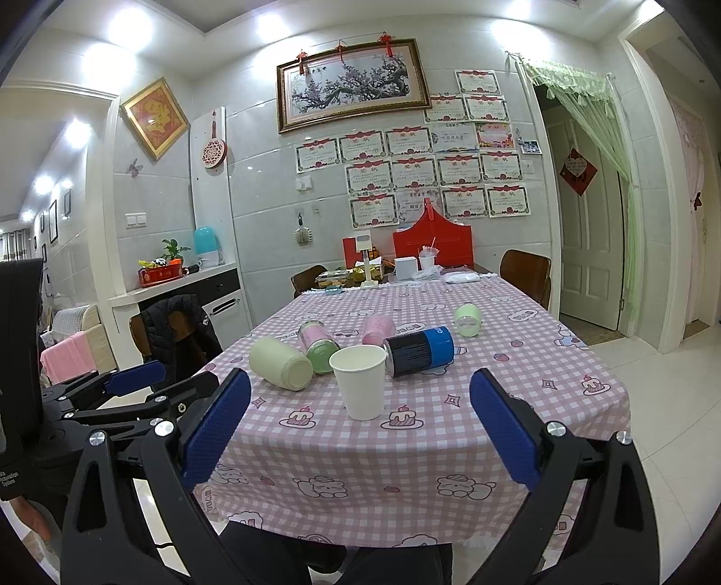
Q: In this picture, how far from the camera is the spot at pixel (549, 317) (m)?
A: 0.556 m from the camera.
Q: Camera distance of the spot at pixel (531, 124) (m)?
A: Approximately 1.279 m.
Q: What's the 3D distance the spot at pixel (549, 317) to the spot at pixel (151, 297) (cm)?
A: Roughly 155.3 cm in a straight line.
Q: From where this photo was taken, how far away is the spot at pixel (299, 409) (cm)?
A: Looks like 38.7 cm.
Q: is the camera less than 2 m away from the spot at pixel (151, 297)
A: Yes.
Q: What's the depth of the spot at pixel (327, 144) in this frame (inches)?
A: Looks like 60.6 in.
